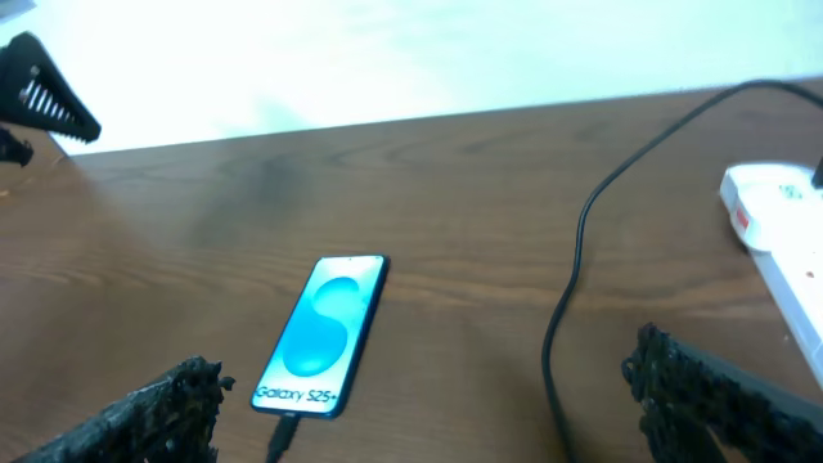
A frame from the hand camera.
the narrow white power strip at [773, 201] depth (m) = 0.275
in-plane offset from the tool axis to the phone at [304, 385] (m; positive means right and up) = (-0.078, -0.162)
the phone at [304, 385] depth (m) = 0.309
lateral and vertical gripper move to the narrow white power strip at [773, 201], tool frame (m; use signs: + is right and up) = (+0.242, -0.026)
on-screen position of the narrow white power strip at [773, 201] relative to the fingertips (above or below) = above
